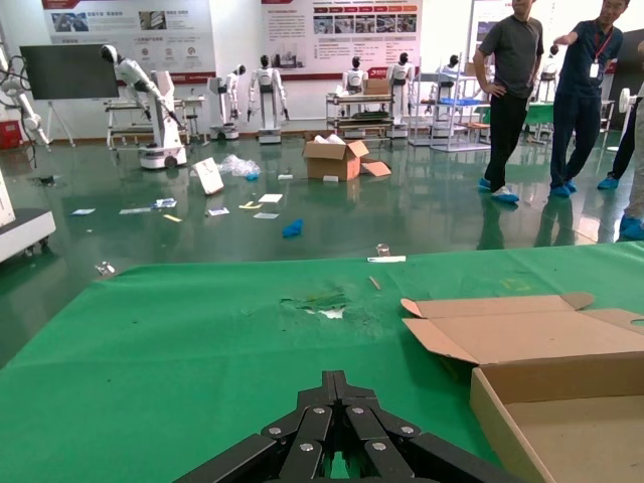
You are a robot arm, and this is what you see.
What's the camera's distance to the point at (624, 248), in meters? 0.831m
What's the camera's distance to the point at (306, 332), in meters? 0.577m
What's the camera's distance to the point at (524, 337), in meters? 0.498m
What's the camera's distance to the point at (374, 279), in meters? 0.731m
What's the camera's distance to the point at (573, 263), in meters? 0.778m
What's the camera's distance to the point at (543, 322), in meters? 0.540m
